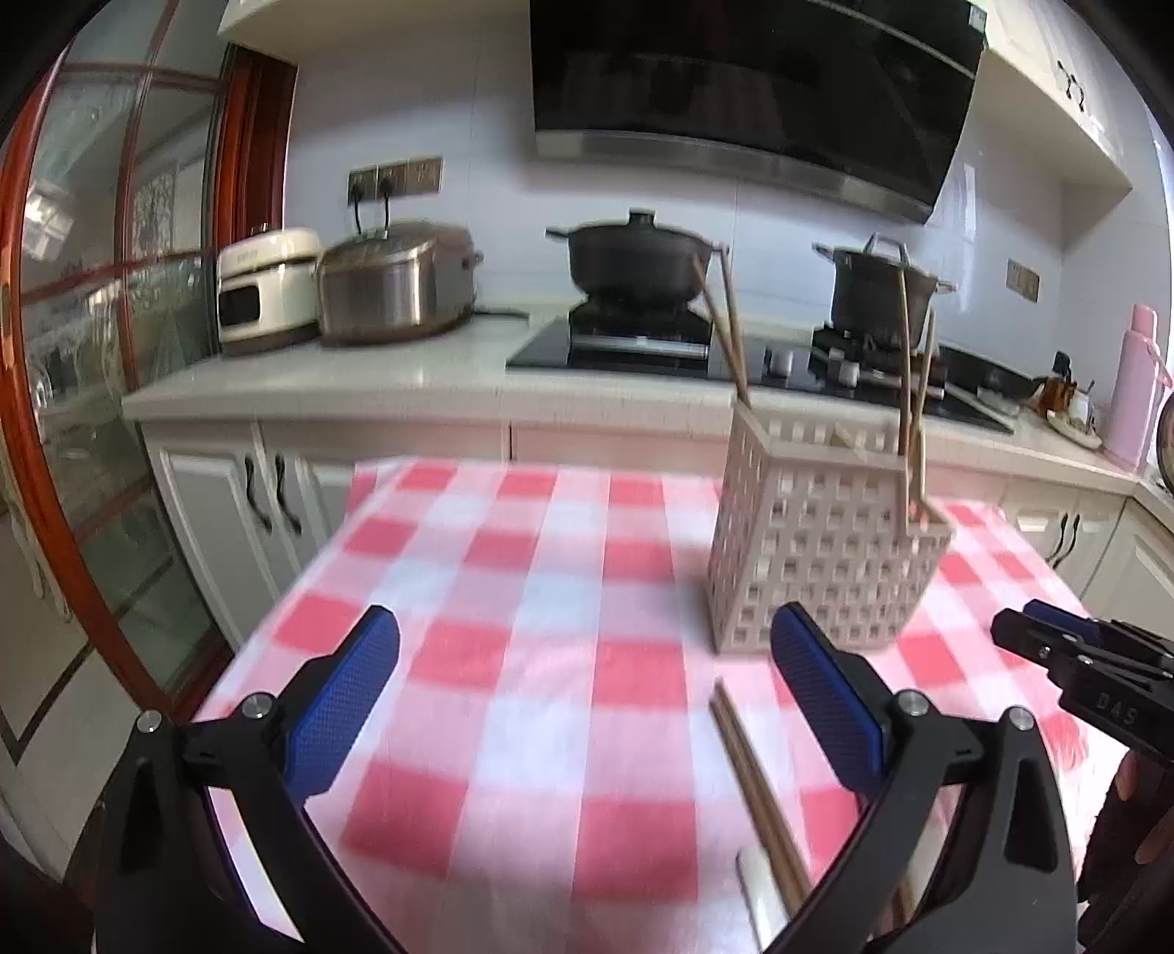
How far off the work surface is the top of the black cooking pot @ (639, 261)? 11.1 in
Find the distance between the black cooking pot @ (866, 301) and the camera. 24.4 in
